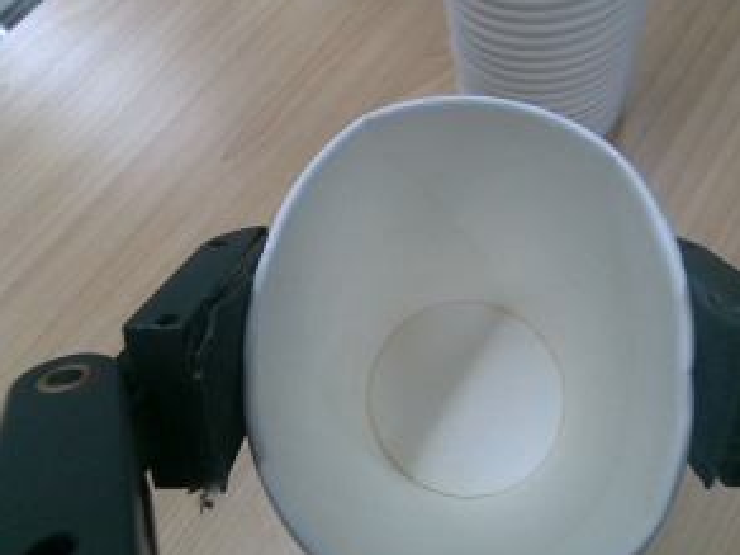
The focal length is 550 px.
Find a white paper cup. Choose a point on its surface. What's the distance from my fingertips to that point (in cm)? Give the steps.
Where the fingertips would meet: pixel (460, 310), depth ≈ 11.4 cm
White paper cup: pixel (546, 24), depth ≈ 17.5 cm
Forward = object depth − fingertip depth = 17.5 − 11.4 = 6.1 cm
Right of the fingertips ≈ 3.3 cm
Down from the fingertips ≈ -8.7 cm
Straight-line distance = √(forward² + right² + down²) = √(6.1² + 3.3² + (-8.7)²) = 11.1 cm
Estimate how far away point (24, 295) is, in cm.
26.0
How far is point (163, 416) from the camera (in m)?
0.07
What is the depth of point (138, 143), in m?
0.29
